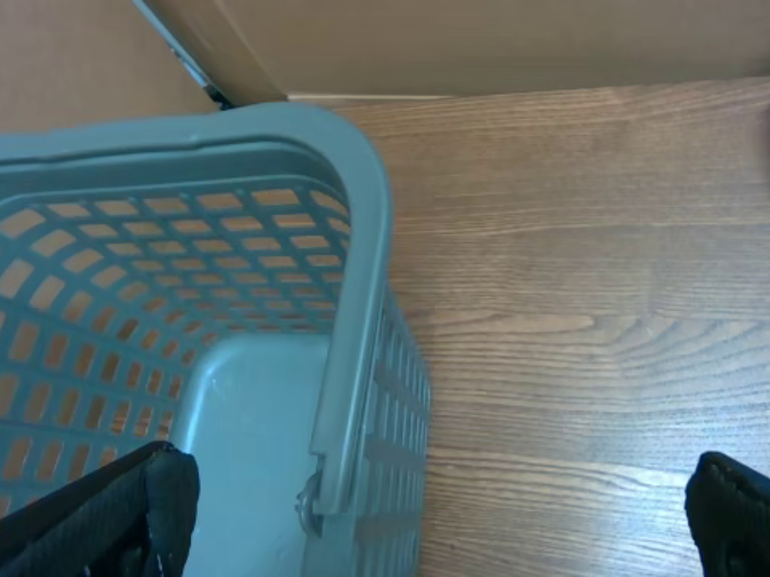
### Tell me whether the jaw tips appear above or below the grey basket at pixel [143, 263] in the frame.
In the frame, the jaw tips are below the grey basket at pixel [143, 263].

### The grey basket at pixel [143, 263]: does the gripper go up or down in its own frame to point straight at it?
Shift down.

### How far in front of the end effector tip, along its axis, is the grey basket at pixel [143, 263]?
Approx. 27.0cm.

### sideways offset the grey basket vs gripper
About 20.9cm left.

